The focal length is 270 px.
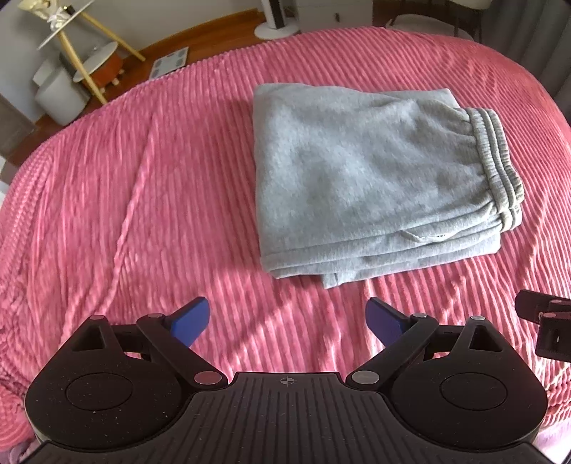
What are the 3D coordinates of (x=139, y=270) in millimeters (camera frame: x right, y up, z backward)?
(-225, -51, -362)

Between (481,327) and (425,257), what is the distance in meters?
0.210

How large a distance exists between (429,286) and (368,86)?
33.5 centimetres

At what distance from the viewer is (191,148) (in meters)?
0.405

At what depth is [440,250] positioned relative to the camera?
0.865ft

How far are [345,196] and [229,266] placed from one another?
0.170 metres

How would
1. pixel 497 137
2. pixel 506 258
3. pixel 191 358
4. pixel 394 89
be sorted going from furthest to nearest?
1. pixel 394 89
2. pixel 506 258
3. pixel 497 137
4. pixel 191 358

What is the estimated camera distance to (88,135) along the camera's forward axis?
469 mm

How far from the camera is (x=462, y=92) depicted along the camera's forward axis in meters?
0.363

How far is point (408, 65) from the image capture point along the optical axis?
39.4 centimetres

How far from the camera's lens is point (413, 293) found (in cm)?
29.3

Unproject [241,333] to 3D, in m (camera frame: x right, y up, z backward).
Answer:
(-0.056, -0.120, -0.312)

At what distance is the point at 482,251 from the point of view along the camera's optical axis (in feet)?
0.921

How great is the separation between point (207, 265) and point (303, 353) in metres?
0.168

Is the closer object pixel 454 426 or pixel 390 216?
pixel 454 426

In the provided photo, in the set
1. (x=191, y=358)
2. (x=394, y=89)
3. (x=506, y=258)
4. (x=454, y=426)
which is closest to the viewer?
(x=454, y=426)

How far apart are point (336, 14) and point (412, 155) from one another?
1.264 metres

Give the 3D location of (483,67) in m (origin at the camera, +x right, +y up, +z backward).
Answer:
(0.424, 0.365, -0.367)

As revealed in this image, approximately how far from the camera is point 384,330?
11.7 centimetres

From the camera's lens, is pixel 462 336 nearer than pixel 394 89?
Yes

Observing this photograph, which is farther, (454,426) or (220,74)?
(220,74)

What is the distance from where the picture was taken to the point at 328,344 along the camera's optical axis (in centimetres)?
29.5

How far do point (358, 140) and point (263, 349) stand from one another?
0.283 meters
